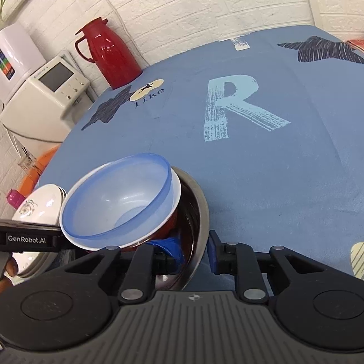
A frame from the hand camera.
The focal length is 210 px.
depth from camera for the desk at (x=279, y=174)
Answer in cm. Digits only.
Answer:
19.5
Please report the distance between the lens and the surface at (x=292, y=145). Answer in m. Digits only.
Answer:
0.208
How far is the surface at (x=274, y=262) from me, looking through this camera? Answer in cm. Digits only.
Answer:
7.8
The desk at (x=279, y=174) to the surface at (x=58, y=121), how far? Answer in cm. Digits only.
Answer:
84.5
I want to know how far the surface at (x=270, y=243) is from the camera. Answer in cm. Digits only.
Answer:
15.8
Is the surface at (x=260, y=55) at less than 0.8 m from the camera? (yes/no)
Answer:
yes
